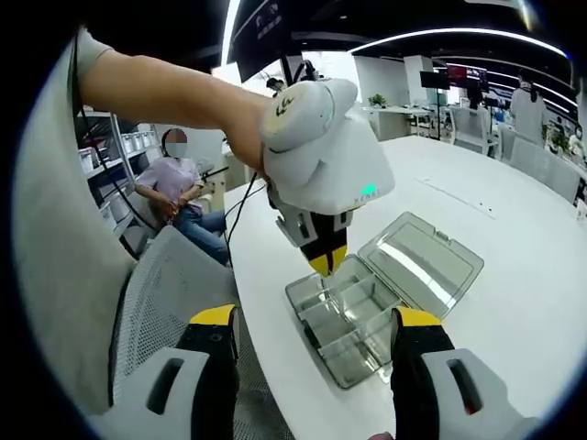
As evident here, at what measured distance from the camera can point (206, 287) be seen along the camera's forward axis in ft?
0.95

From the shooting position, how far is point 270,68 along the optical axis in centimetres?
309.3

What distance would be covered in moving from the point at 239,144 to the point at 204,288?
0.26 m

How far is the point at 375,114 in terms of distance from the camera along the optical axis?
336.3cm

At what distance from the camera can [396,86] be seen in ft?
13.12

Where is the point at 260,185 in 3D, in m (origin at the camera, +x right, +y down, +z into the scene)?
(-0.184, -0.147, 0.735)

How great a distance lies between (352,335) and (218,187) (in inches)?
144.79

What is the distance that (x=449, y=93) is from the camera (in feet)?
9.04

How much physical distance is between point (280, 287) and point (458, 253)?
0.950ft

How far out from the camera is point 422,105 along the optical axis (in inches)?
133.89

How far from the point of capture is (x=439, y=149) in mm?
783

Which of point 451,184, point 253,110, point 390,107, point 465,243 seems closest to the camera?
point 253,110

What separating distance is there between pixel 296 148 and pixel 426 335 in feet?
0.34

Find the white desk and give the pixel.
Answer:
[514, 275]

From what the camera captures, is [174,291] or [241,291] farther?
[241,291]

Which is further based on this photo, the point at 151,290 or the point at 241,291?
the point at 241,291

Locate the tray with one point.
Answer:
(343, 321)

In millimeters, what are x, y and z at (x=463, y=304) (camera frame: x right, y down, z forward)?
(236, 124, 203)

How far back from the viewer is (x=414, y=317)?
0.09 meters
